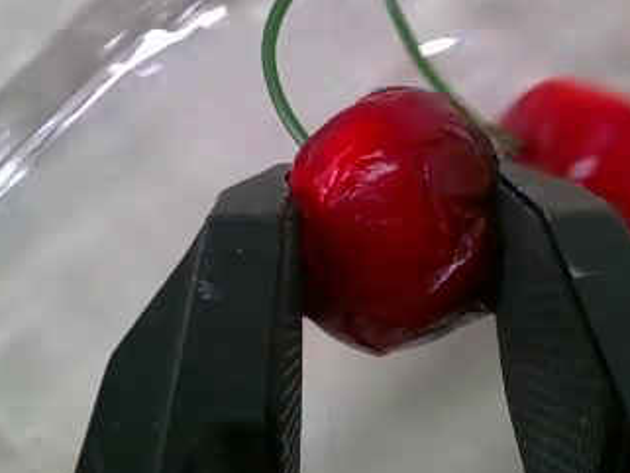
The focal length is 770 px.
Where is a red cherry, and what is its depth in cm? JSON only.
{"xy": [391, 183], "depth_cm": 8.2}
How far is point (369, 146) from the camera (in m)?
0.09
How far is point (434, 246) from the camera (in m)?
0.08
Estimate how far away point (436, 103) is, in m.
0.09
